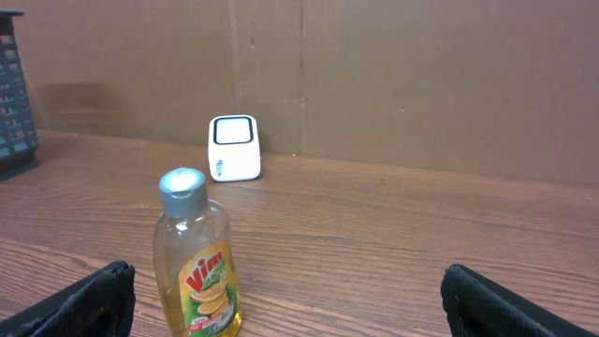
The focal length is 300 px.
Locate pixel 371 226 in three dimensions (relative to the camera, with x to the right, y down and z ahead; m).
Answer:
(0.106, 0.084, 0.431)

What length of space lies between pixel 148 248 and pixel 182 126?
1.292 ft

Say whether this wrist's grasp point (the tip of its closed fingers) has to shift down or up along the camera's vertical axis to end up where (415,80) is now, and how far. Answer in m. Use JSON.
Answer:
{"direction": "up", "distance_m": 0.188}

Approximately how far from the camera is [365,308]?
1.007 feet

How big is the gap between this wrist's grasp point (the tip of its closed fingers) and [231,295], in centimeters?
18.5

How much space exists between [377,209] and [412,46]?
0.284m

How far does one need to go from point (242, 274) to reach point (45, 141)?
703mm

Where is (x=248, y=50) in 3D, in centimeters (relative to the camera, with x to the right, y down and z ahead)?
(-9.5, -23.0, 59.5)

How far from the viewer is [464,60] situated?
1.646 ft

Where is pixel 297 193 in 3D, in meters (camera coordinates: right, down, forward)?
(0.001, 0.044, 0.518)

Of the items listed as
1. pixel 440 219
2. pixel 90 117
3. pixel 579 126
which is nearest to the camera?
pixel 440 219

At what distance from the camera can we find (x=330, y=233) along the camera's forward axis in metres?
0.418

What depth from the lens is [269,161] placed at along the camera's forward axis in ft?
2.092

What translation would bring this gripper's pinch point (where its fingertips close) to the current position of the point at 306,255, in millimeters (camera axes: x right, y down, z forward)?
(12, 75, 284)

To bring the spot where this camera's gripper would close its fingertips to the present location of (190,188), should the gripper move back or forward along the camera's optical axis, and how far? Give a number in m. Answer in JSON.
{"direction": "forward", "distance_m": 0.112}

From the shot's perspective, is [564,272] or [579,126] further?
[579,126]

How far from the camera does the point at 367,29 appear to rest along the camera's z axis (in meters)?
0.523

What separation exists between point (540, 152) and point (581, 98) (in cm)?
9.9

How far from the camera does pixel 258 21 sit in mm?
568

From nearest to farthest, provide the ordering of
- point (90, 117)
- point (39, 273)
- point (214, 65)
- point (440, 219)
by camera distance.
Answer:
point (39, 273) → point (440, 219) → point (214, 65) → point (90, 117)

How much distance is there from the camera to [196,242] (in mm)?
219

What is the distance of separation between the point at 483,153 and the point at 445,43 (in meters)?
0.212

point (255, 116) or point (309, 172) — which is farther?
point (255, 116)

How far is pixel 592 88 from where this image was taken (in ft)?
1.542

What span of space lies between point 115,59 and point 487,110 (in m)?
0.780

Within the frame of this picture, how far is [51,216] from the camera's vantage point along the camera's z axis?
0.452 meters
